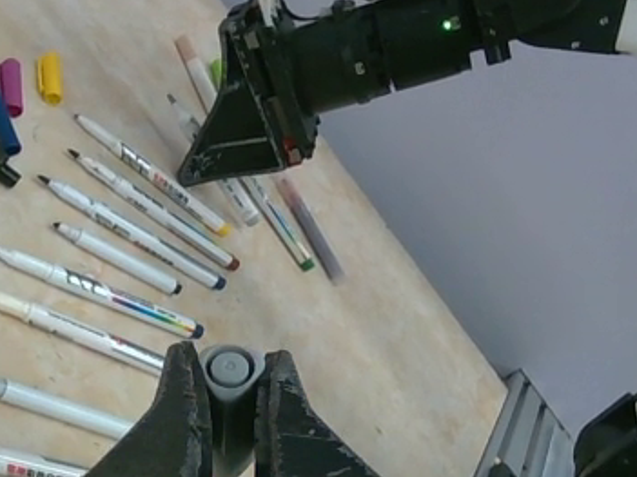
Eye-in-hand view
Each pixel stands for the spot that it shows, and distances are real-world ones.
Input: The spot at pixel (x=512, y=292) to the spot at pixel (x=137, y=300), how far?
Output: 52.9 cm
Input: Is it more than 43 cm from the camera to the spot at pixel (x=302, y=6)?
Output: Yes
Input: Find the depth of the spot at pixel (x=512, y=292).
Output: 80.3 cm
Input: how far away is the spot at pixel (x=2, y=80) from the camera in this shot
Output: 40.2 cm
Input: How much more distant from the viewpoint is the spot at pixel (x=358, y=28) than the spot at pixel (x=137, y=300)?
Output: 5.9 cm
Input: Need the camera-distance difference: the spot at pixel (x=80, y=2) minus the spot at pixel (x=173, y=289).
Output: 13.7 cm
Input: Please determine how far apart the spot at pixel (x=80, y=2) and the spot at pixel (x=358, y=28) are.
Output: 24.7 cm
